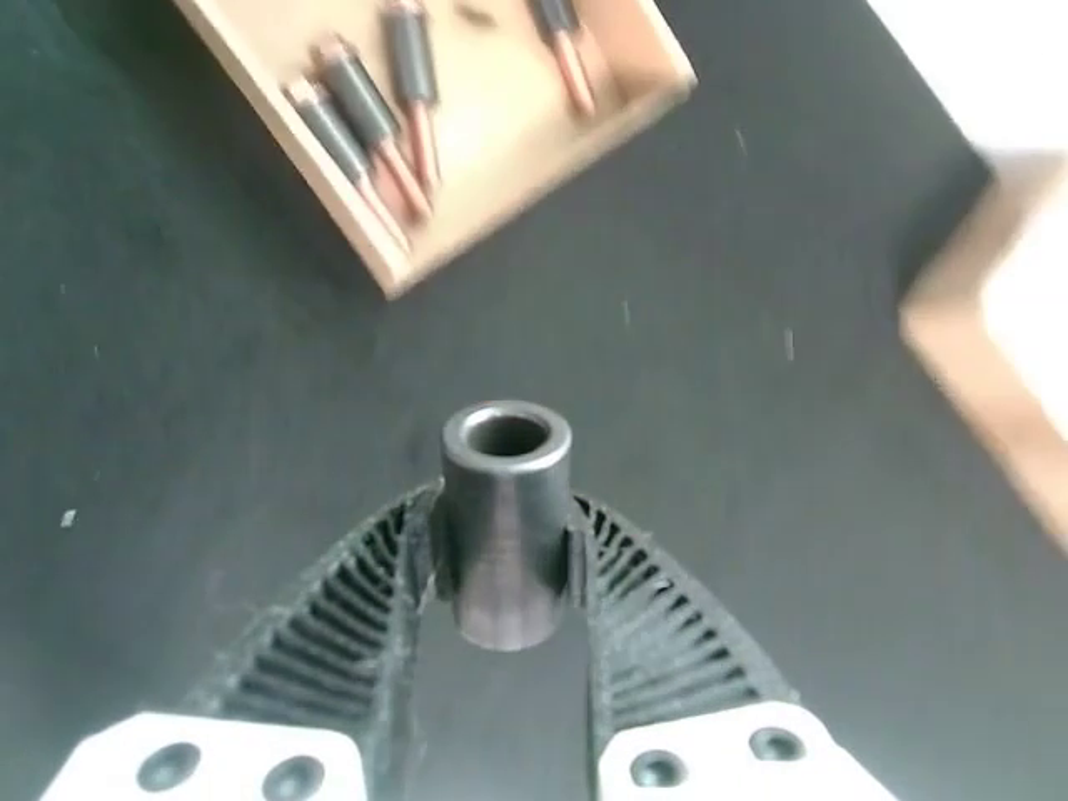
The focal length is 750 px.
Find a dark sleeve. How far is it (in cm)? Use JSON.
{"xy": [504, 559], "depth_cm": 11.8}
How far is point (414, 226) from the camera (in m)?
0.316
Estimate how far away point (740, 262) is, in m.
0.368
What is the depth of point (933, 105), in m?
0.412
